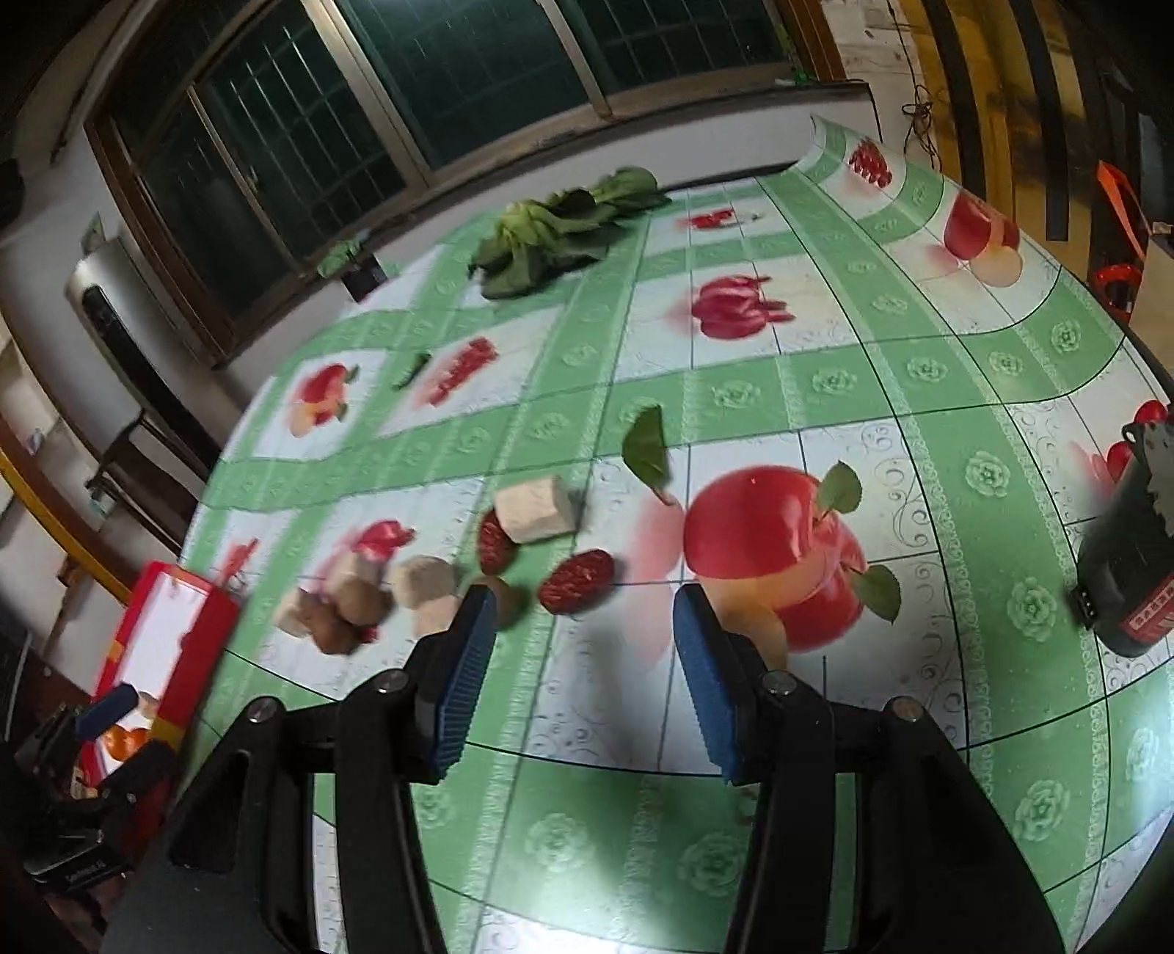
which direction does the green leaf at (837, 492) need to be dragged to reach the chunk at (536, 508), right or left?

left

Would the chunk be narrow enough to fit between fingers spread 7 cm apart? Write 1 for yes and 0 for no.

1

